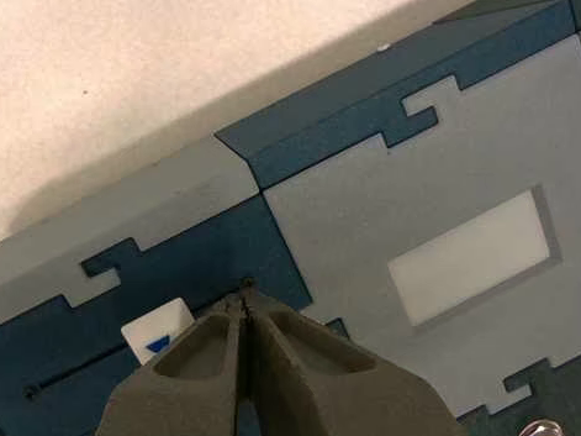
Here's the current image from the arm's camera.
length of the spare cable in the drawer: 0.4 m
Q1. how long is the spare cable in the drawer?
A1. The spare cable in the drawer is 0.4 m long.

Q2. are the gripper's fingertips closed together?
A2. yes, they look closed

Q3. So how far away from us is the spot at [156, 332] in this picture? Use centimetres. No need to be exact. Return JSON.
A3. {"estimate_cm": 14}

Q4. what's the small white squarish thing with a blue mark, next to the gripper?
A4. It's a small white block-like piece with a blue mark, sitting over a thin dark line.

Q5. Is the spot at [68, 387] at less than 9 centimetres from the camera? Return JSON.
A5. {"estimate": false}

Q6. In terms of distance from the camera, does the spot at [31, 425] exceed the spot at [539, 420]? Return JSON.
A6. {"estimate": false}

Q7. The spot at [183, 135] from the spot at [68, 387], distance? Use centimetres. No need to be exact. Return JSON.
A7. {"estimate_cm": 11}

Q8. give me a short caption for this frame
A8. Gripper over blue and gray interlocking panels

